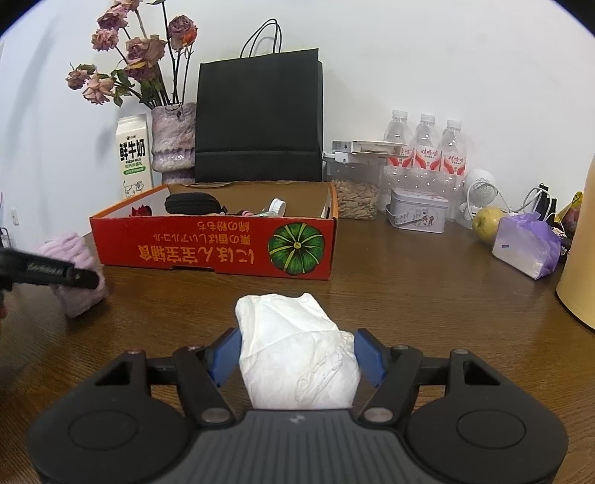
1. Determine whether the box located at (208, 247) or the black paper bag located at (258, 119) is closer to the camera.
The box
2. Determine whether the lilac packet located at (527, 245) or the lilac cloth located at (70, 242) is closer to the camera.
The lilac cloth
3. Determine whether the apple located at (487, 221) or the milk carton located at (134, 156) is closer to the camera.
The apple
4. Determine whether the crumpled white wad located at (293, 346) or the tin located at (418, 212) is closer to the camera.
The crumpled white wad
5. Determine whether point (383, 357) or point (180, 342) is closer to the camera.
Point (383, 357)
